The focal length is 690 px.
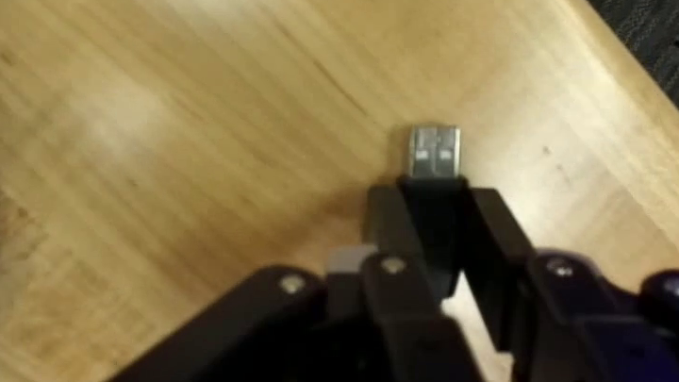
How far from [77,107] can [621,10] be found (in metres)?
1.211

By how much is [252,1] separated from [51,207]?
6.8 centimetres

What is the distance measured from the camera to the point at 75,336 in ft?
0.554

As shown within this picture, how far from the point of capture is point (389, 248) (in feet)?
0.450

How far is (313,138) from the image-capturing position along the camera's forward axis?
0.169 m

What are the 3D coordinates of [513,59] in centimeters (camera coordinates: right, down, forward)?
(4.3, -3.3, 17.3)

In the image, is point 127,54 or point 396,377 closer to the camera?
point 396,377

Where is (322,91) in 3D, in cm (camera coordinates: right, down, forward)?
(-0.4, -2.4, 16.7)

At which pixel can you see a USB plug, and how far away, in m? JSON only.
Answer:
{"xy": [435, 154], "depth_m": 0.170}

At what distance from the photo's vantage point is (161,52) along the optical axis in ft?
0.522

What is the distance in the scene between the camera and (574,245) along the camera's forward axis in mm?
186

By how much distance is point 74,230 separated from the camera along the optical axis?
16.4 cm

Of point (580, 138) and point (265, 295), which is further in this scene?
point (580, 138)

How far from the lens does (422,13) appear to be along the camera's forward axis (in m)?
0.167

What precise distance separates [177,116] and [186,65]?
0.012m

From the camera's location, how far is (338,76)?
16.7 cm

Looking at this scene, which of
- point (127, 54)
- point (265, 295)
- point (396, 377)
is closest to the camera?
point (396, 377)

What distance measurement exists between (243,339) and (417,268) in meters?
0.038
